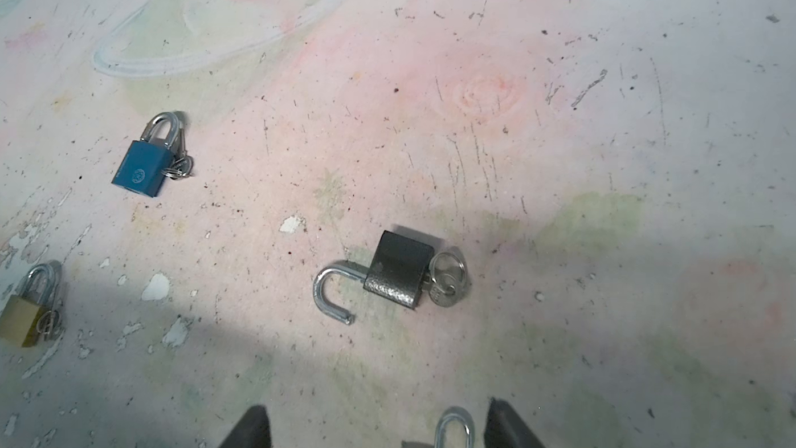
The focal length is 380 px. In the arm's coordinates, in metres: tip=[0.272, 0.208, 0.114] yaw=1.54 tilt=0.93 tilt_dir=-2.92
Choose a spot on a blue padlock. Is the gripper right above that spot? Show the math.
Blue padlock: at (155, 159)
Where the gripper would land: (437, 404)
Error right in the picture ≈ -0.189 m
Error up in the picture ≈ 0.148 m
Picture right, in the arm's axes = (cos(yaw), sin(yaw)) = (cos(1.54), sin(1.54)) = (0.031, 1.000)
Picture up, in the arm's axes = (-sin(yaw), cos(yaw)) = (-1.000, 0.031)
Move = error right * picture right + error up * picture up = -0.189 * (0.031, 1.000) + 0.148 * (-1.000, 0.031) = (-0.154, -0.184) m
New position = tip + move = (0.272, 0.208) + (-0.154, -0.184) = (0.118, 0.024) m
Length of the move = sqrt((-0.154)^2 + (-0.184)^2) = 0.240 m
Lined up (within 0.02 m)? 0.240 >= 0.02, so no
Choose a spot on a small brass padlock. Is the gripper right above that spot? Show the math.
Small brass padlock: at (29, 321)
Where the gripper would land: (437, 404)
Error right in the picture ≈ -0.277 m
Error up in the picture ≈ 0.048 m
Picture right, in the arm's axes = (cos(yaw), sin(yaw)) = (cos(1.54), sin(1.54)) = (0.031, 1.000)
Picture up, in the arm's axes = (-sin(yaw), cos(yaw)) = (-1.000, 0.031)
Move = error right * picture right + error up * picture up = -0.277 * (0.031, 1.000) + 0.048 * (-1.000, 0.031) = (-0.057, -0.276) m
New position = tip + move = (0.272, 0.208) + (-0.057, -0.276) = (0.215, -0.068) m
Length of the move = sqrt((-0.057)^2 + (-0.276)^2) = 0.282 m
Lined up (within 0.02 m)? 0.282 >= 0.02, so no
